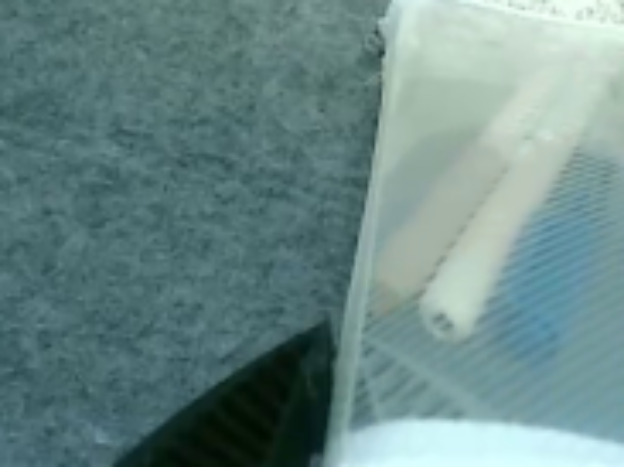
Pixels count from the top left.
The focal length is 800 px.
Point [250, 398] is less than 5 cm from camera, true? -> no
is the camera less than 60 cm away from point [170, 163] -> yes
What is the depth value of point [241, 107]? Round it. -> Maybe 27 cm.
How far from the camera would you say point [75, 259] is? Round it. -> Close to 28 cm.
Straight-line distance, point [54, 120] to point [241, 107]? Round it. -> My estimate is 6 cm.
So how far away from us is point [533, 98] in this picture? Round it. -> Roughly 24 cm from the viewpoint.
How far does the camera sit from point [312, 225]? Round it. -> 27 cm.
